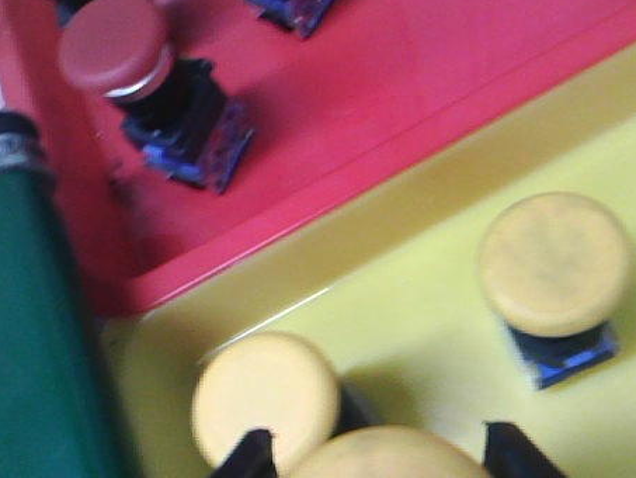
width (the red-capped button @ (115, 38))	3.8 cm
